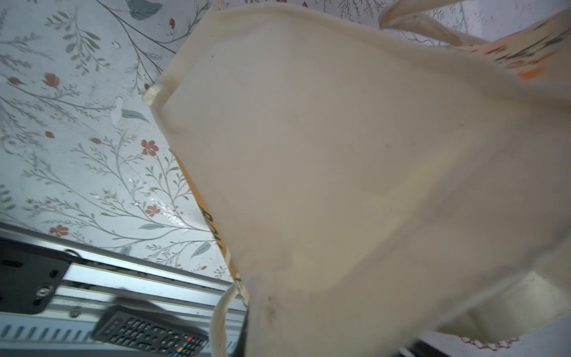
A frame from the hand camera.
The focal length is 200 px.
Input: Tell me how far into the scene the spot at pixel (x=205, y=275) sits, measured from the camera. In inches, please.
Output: 12.7 inches
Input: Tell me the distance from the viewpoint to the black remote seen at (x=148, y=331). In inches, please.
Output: 11.4 inches
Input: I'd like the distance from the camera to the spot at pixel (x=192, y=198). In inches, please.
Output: 11.2 inches
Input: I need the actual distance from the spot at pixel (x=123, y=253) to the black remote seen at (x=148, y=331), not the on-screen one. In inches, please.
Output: 4.8 inches
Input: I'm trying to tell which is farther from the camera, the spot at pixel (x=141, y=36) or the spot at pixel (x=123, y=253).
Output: the spot at pixel (x=123, y=253)
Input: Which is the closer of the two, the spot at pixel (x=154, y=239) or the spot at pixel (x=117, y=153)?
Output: the spot at pixel (x=117, y=153)
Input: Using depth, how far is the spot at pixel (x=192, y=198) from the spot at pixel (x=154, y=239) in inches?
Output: 2.8 inches
